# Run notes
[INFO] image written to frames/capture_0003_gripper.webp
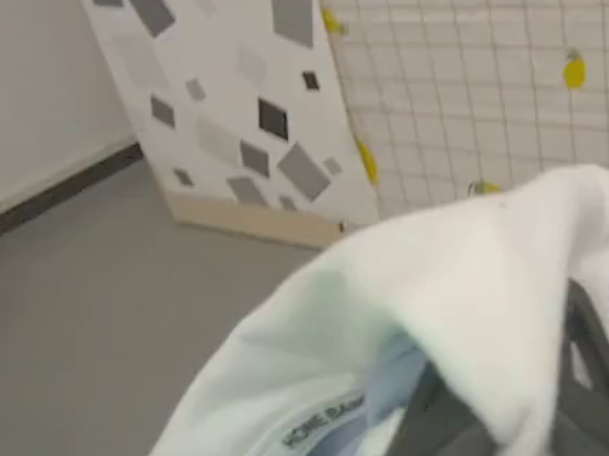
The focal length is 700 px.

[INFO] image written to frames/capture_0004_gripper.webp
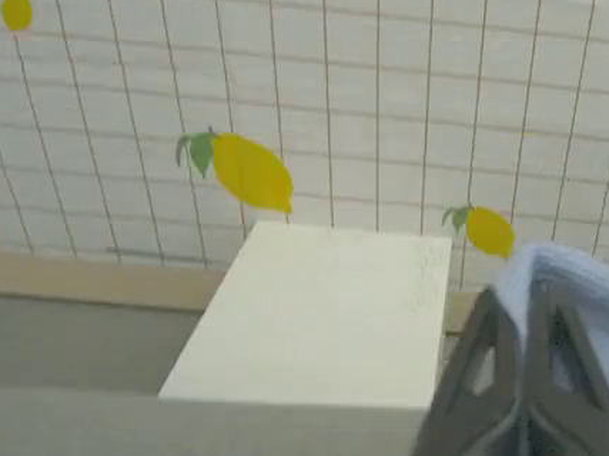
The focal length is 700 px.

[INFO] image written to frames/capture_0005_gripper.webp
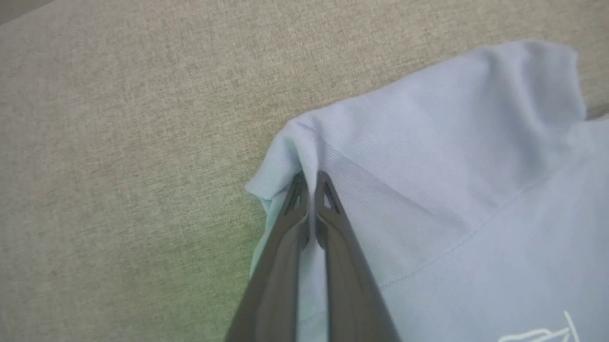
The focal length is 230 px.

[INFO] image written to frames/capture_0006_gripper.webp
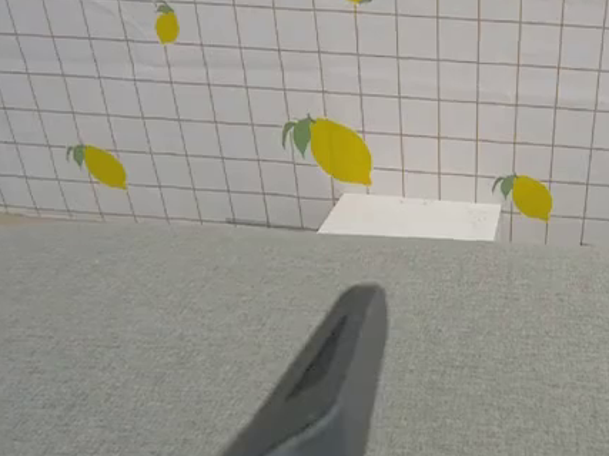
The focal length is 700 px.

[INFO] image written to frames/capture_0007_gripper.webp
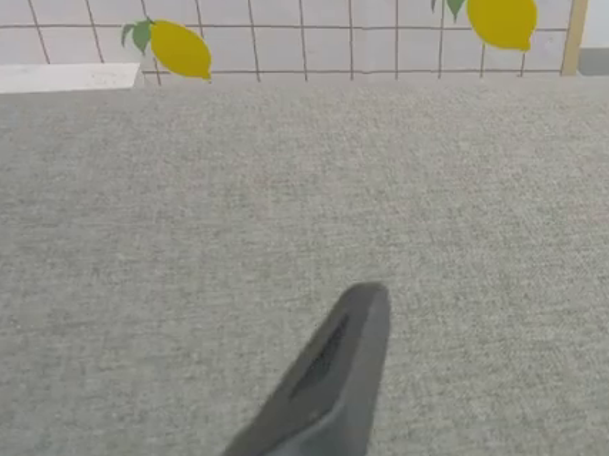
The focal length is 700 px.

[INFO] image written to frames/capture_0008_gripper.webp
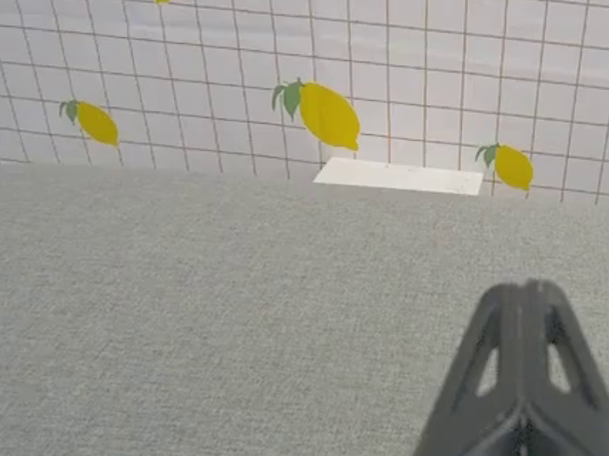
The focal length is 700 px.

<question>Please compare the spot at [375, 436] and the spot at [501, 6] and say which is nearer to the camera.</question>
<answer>the spot at [375, 436]</answer>
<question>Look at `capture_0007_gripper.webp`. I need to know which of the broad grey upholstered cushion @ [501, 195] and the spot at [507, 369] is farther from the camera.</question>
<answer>the broad grey upholstered cushion @ [501, 195]</answer>
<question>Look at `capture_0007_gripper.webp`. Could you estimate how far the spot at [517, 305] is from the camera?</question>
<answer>0.16 m</answer>
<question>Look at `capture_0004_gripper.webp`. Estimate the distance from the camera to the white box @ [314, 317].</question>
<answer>0.64 m</answer>
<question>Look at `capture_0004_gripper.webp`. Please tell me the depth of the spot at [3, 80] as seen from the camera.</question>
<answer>0.74 m</answer>
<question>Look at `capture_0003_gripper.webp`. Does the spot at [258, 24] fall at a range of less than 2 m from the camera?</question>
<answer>yes</answer>
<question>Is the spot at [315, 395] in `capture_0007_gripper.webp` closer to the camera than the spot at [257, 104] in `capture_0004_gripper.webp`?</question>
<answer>yes</answer>
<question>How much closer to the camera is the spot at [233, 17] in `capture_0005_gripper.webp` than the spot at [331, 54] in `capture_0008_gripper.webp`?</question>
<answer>0.76 m</answer>
